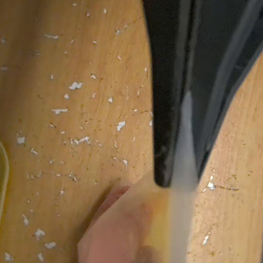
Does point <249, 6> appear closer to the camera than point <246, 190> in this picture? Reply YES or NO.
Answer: YES
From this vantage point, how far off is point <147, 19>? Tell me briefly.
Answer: Estimated at 7.7 centimeters.
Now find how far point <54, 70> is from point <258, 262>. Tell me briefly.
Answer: roughly 24.7 centimeters
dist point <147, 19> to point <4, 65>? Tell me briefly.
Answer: I get 22.3 centimeters.
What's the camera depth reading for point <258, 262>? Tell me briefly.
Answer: 28.5 centimeters or so.
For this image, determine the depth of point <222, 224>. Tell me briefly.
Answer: The camera is 28.5 centimeters from point <222, 224>.
